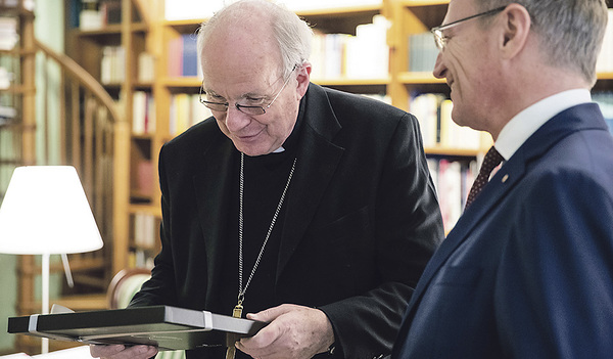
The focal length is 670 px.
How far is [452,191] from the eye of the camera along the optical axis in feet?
12.5

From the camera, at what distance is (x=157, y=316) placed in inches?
38.7

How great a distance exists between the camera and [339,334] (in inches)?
52.2

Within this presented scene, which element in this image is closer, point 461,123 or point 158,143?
point 461,123

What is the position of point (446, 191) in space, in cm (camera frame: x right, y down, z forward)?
(80, 7, 383)

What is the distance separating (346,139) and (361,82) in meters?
2.53

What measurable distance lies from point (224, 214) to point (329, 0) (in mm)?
2782

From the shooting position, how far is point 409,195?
1.44 m

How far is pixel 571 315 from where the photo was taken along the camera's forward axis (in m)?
0.79

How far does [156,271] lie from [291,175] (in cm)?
42

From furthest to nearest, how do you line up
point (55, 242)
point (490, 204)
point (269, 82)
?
1. point (55, 242)
2. point (269, 82)
3. point (490, 204)

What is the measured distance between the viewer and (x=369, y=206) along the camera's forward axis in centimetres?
147

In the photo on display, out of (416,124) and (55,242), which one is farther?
(55,242)

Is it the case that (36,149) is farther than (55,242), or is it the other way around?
(36,149)

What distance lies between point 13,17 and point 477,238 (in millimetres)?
4870

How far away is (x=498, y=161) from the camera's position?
1119mm

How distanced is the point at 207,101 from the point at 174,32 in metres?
3.70

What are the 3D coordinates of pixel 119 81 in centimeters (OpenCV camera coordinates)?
(-160, -84, 577)

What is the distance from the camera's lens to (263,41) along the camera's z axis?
1.38m

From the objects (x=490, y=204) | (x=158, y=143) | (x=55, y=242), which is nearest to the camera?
(x=490, y=204)

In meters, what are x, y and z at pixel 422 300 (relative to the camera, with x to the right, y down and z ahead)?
(0.17, 0.17, 0.97)

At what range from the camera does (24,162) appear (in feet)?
15.6

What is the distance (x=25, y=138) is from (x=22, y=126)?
0.29 feet
